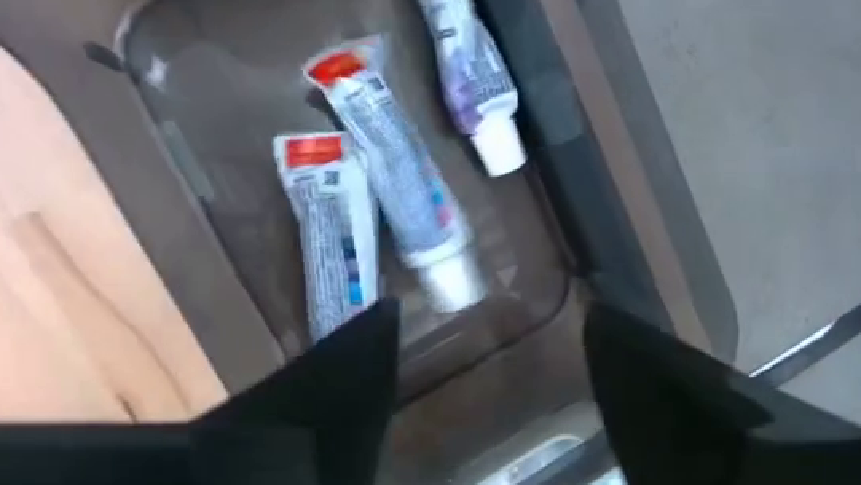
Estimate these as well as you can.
Q: fingertips to the white tube at (321, 168), forward component along the gripper's pointing direction only? Measure in centimetres.
A: Ignoring sideways offset, the white tube at (321, 168) is ahead of the fingertips along the gripper's pointing direction by 7.8 centimetres.
Q: Robot, how far up or down in your own frame do you need to shift to line up with the white tube at (321, 168)? Measure in centimetres.
A: The tool-frame vertical offset from the gripper line to the white tube at (321, 168) comes out to 1.4 centimetres up.
Q: In the left-right direction, how far is the white tube at (321, 168) from the fingers? Measure in centimetres.
A: For the fingers to line up with the white tube at (321, 168), the hand should shift 5.3 centimetres left.
